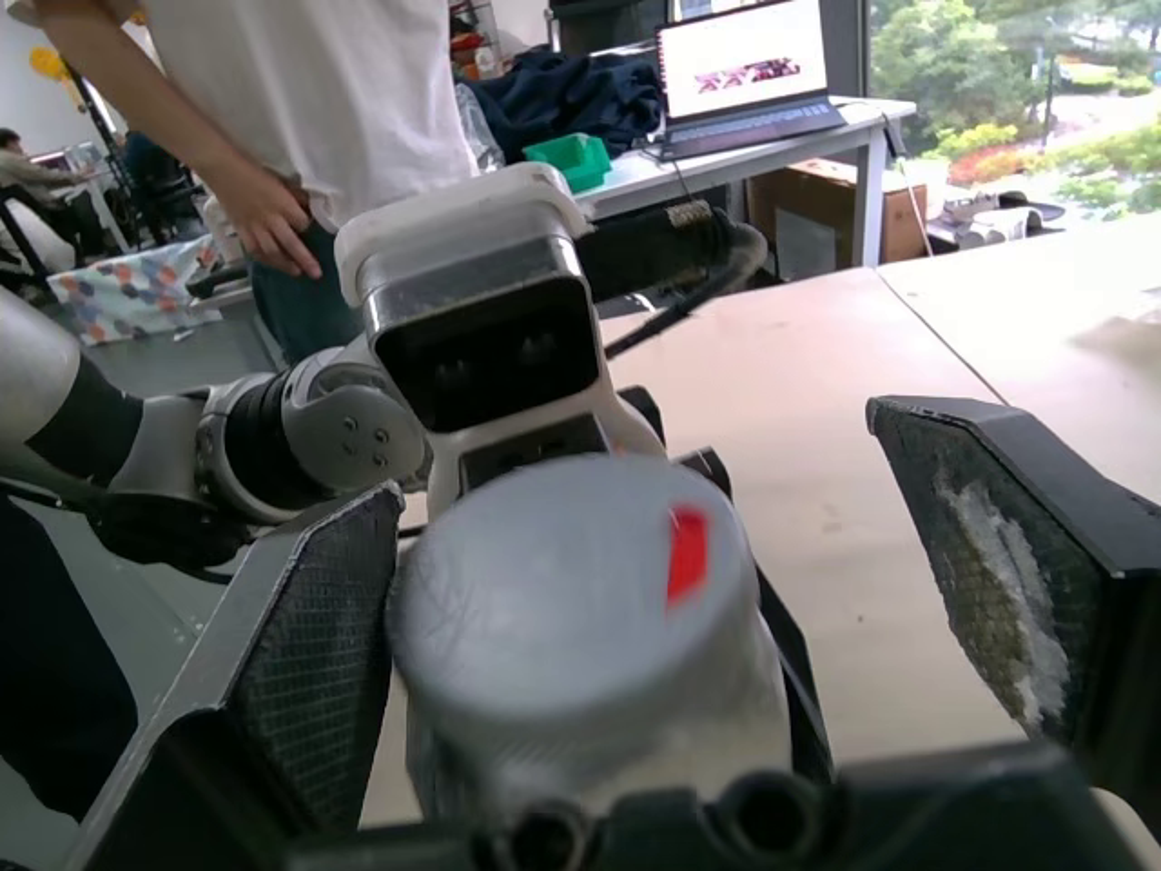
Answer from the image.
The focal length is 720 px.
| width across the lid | 4.5 centimetres. |
